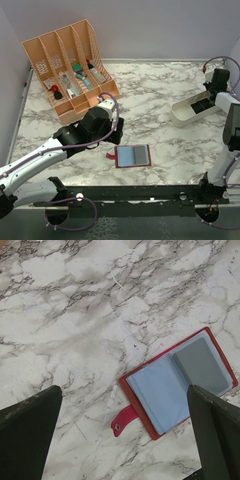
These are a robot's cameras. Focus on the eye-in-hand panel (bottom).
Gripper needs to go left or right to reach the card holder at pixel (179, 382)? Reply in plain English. It's right for the card holder at pixel (179, 382).
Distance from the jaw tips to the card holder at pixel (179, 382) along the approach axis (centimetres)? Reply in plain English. It's 9.7 cm.
